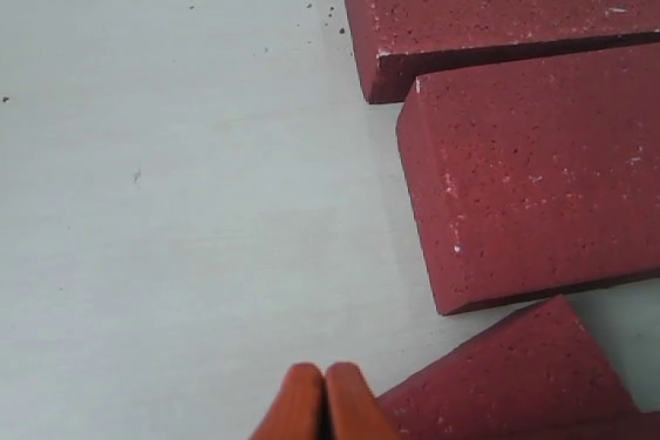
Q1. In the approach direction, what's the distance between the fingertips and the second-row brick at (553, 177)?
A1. ~176 millimetres

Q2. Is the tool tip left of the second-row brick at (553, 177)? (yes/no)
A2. yes

